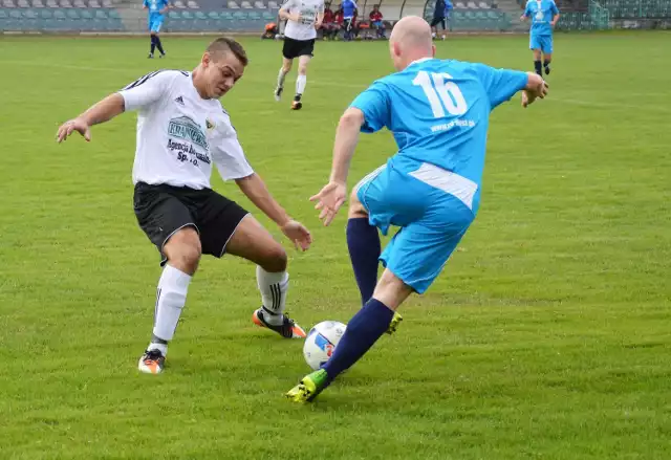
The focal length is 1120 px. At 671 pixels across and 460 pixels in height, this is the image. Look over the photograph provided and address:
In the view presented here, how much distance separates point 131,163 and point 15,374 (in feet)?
27.4

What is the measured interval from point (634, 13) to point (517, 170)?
45.4m

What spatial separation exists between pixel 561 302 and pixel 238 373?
2644 mm

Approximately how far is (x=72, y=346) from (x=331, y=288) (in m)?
2.21

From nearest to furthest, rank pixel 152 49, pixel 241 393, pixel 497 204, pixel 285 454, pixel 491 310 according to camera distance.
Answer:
1. pixel 285 454
2. pixel 241 393
3. pixel 491 310
4. pixel 497 204
5. pixel 152 49

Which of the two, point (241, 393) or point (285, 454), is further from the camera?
point (241, 393)

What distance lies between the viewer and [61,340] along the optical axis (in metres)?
6.71

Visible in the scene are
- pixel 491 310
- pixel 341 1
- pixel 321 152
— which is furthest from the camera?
pixel 341 1

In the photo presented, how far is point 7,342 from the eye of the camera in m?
6.60

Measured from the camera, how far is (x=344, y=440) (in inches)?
193

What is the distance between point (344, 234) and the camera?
10242mm

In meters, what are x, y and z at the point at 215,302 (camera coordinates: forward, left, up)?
(7.78, 0.84, -0.50)

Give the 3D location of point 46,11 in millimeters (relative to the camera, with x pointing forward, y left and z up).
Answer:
(49344, 12774, 9691)

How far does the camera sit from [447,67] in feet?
18.3

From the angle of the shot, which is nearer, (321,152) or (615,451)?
(615,451)

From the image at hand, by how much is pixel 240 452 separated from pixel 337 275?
3901 mm

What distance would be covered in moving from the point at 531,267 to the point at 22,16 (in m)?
43.5

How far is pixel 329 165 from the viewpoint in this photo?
13969 mm

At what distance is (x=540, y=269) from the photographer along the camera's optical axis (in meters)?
8.61

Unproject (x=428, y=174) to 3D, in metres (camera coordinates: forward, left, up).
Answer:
(5.40, -0.45, 0.27)

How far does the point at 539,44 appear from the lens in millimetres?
26719

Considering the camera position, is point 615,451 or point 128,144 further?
point 128,144

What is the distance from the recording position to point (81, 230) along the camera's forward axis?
10.2 meters
